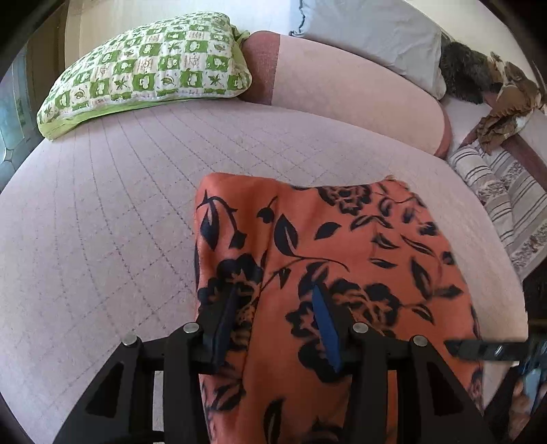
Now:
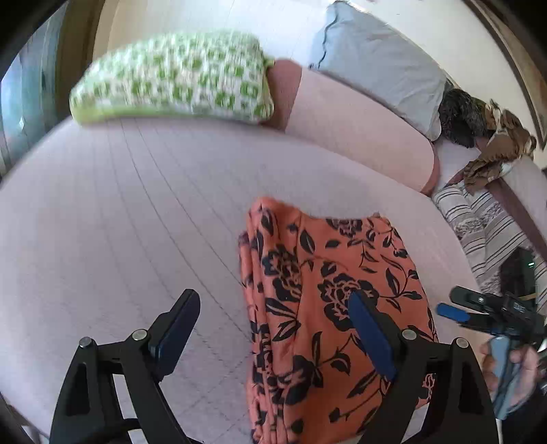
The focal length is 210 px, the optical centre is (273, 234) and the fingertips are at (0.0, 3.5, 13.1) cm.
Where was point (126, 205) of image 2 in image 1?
[79, 213]
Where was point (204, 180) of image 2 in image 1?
[165, 169]
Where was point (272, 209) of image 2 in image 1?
[229, 192]
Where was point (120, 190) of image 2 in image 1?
[75, 200]
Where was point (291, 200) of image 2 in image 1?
[273, 174]
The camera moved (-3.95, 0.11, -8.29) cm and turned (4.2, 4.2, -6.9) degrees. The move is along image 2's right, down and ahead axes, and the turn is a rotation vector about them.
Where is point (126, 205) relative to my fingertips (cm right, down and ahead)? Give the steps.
Match in image 1: (79, 213)
Lens distortion: too large to triangulate
Estimated depth ≈ 20.8 cm
Right of the camera ≈ -17.9 cm
Down from the camera ≈ -3.5 cm
Offset = (right, down, depth) - fingertips = (-17.9, -3.5, 20.8) - (0.0, 3.5, 13.1) = (-17.9, -7.0, 7.7) cm
Between the fingers? no
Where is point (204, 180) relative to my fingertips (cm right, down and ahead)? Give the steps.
Match in image 1: (165, 169)
Lens distortion: too large to triangulate
Estimated depth ≈ 28.4 cm
Right of the camera ≈ -10.0 cm
Down from the camera ≈ -7.7 cm
Offset = (right, down, depth) - fingertips = (-10.0, -7.7, 28.4) - (0.0, 3.5, 13.1) = (-10.0, -11.2, 15.3) cm
Between the fingers? no
